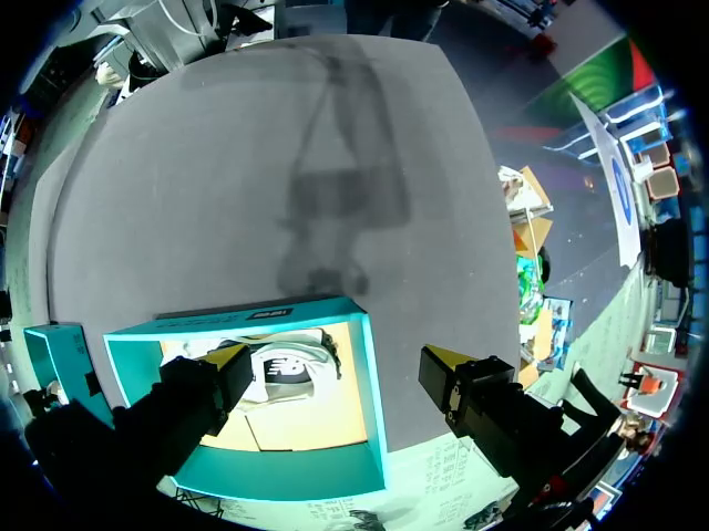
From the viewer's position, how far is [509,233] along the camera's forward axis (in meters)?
0.41

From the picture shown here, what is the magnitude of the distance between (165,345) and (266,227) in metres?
0.30

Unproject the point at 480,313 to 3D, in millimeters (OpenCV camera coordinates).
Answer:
(258, 95, 394)

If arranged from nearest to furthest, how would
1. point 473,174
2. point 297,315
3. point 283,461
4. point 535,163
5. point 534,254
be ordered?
point 297,315 → point 283,461 → point 473,174 → point 534,254 → point 535,163

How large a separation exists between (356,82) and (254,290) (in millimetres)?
448

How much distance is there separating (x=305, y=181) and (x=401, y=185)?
163 mm

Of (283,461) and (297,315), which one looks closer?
(297,315)

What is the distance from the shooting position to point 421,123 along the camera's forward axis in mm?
389

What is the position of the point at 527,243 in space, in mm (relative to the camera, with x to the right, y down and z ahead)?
(753, -87, 759)

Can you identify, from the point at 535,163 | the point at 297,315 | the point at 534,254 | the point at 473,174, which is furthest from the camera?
the point at 535,163

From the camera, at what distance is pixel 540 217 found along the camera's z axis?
828 millimetres

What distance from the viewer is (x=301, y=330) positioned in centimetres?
34.2

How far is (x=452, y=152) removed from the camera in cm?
39.5

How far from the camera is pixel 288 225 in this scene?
35.6cm

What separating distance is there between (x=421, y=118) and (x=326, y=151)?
8.37 inches

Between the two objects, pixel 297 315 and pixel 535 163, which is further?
pixel 535 163

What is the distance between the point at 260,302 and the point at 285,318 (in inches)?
4.84

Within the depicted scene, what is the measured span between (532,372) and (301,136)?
1703 mm

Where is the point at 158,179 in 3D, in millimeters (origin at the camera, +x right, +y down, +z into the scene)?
(-366, -166, 326)

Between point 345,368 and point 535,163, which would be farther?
point 535,163

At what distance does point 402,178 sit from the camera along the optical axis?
1.249 feet

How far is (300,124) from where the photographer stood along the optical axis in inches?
14.23

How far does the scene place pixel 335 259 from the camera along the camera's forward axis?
1.193ft
